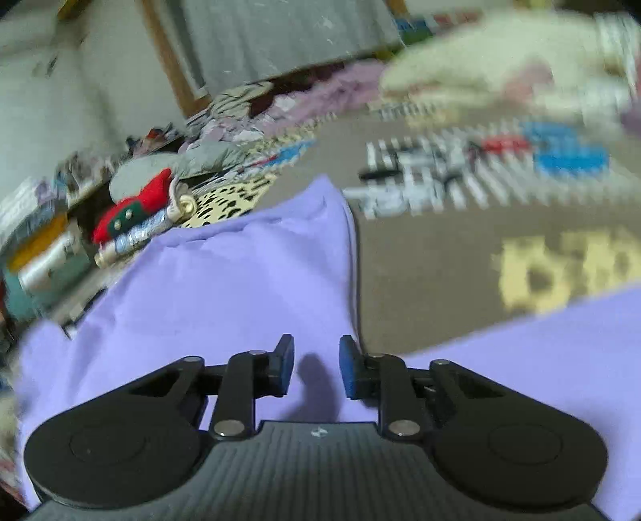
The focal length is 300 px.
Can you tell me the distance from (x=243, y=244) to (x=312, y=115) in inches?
39.92

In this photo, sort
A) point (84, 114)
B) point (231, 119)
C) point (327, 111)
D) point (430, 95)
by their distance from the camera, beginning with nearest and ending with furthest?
1. point (430, 95)
2. point (327, 111)
3. point (231, 119)
4. point (84, 114)

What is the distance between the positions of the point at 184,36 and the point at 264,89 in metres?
0.82

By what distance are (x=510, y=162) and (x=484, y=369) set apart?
30.3 cm

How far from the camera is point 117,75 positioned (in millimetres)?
1501

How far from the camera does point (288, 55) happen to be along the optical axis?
51.28 inches

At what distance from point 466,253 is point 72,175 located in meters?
2.03

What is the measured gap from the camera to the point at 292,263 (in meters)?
0.26

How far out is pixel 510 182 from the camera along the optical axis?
0.881ft

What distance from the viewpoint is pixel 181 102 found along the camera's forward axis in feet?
5.34

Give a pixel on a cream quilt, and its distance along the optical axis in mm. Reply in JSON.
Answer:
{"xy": [500, 64], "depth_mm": 485}

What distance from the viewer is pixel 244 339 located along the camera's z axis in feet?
0.67

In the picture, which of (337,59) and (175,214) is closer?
(175,214)

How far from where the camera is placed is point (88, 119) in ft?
5.11

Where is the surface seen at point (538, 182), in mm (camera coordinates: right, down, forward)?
(244, -97, 251)

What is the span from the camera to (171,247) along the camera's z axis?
1.256 ft

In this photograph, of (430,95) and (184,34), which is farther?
(184,34)

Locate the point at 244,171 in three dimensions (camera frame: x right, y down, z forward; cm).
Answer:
(-18.4, -25.3, 71.5)
